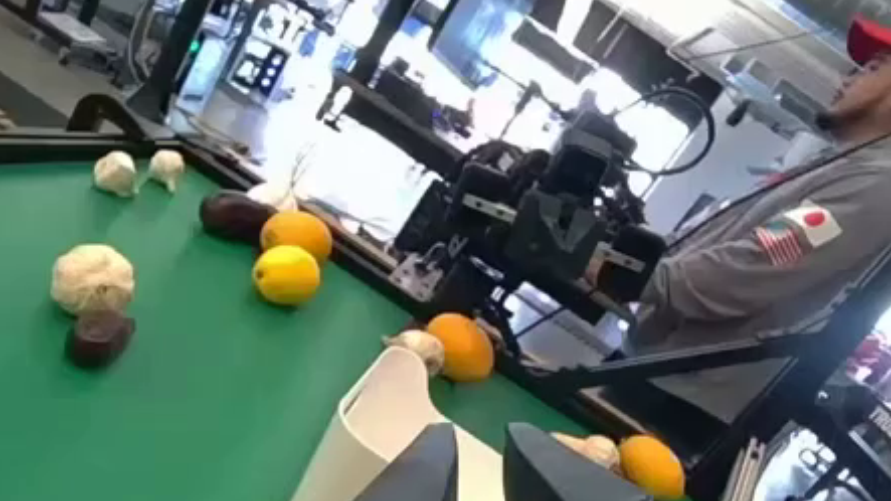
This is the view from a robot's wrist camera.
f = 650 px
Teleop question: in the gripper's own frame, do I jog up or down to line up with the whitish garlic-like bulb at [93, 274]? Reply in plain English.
Move the gripper down.

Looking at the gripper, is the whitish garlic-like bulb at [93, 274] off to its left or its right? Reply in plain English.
Left, that's it.

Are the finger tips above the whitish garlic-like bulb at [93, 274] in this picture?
No.

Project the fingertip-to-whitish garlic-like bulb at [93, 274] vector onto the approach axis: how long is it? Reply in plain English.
Close to 26.8cm.

